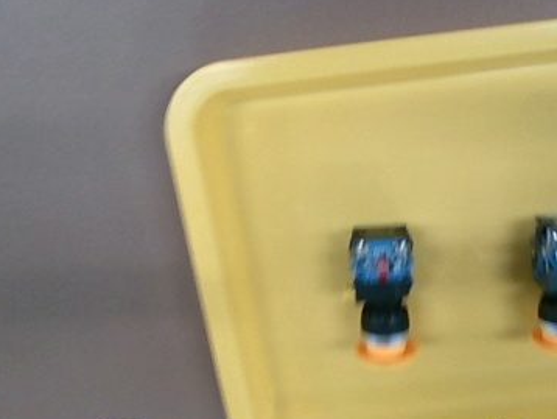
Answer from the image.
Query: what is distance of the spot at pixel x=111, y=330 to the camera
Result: 15.4 inches
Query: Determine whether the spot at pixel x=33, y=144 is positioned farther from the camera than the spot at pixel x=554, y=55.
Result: yes
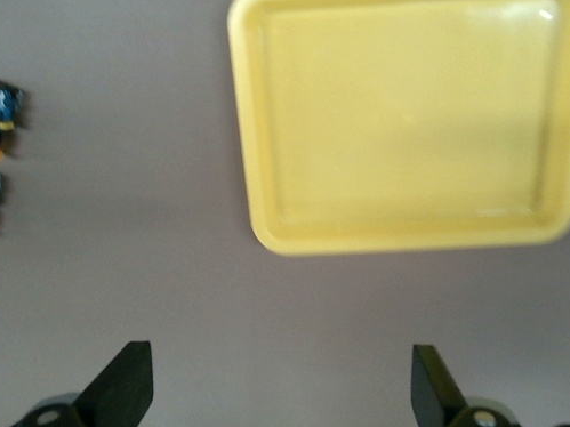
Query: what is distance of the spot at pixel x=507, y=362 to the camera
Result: 20.7 inches
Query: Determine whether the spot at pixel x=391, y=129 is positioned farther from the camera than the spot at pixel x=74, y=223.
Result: no
